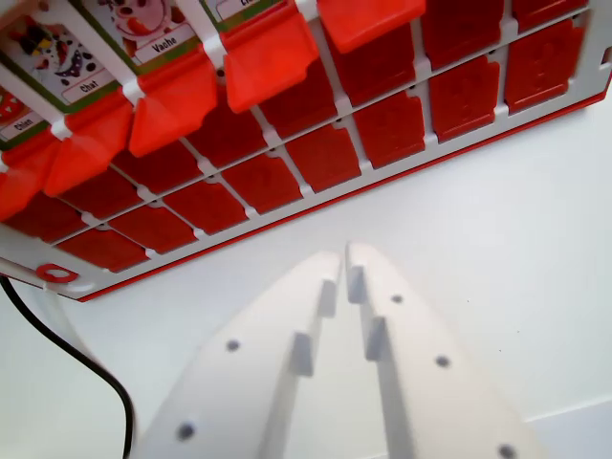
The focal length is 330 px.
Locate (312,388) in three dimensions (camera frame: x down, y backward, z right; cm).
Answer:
(10.6, -20.5, 0.3)

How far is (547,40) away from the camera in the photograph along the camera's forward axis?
125 mm

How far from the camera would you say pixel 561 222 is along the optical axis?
0.17 m

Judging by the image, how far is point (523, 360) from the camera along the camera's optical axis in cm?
17.7

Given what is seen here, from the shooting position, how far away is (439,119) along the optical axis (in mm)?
146

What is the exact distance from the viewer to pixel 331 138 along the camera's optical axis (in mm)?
142

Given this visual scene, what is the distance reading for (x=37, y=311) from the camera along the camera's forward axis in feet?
0.73

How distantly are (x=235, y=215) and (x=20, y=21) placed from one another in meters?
0.11

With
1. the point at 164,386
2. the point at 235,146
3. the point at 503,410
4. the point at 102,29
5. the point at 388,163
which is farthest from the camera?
the point at 164,386

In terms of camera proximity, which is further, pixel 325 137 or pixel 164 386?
pixel 164 386

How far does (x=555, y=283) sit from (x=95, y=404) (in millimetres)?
294

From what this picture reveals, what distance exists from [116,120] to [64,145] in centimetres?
2.0

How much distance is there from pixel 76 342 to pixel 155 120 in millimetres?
202

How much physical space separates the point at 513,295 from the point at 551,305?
1.9cm

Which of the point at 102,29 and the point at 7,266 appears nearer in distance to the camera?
the point at 102,29

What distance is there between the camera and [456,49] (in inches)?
4.76

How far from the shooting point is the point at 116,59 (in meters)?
0.10

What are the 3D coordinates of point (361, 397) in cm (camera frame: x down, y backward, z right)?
(10.8, -19.9, 3.3)

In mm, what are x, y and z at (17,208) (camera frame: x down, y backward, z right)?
(-3, -103, -90)

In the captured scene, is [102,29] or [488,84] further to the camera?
[488,84]

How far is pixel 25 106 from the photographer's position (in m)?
0.11

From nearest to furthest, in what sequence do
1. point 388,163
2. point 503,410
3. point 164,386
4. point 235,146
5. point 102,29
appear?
point 503,410
point 102,29
point 235,146
point 388,163
point 164,386

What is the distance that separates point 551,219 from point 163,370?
24.3 cm
